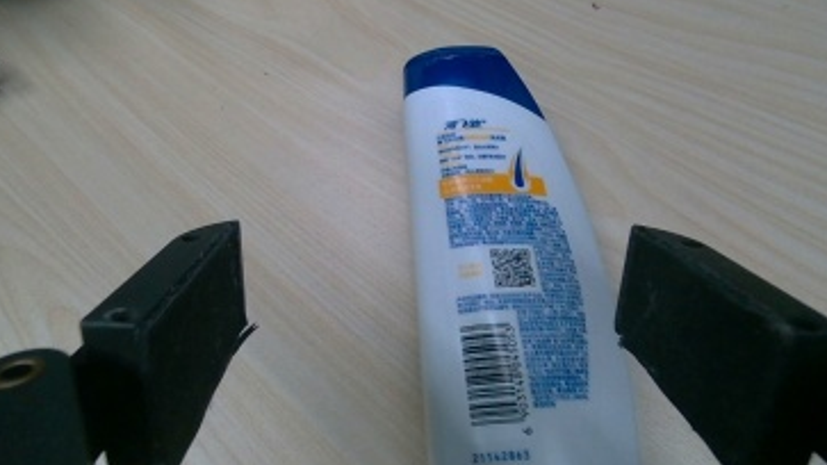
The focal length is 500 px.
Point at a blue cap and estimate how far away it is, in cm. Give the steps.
Position in the image: (475, 69)
Opposite edges: (407, 64), (522, 83)
Span in pixels = √((522 - 407)² + (83 - 64)²) = 117 px
Real span ≈ 4.5 cm
Distance = focal length × real span / span in pixels = 500 × 4.5 / 117 = 19.2 cm
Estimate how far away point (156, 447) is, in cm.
6.6
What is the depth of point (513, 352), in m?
0.13
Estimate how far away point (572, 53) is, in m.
0.23
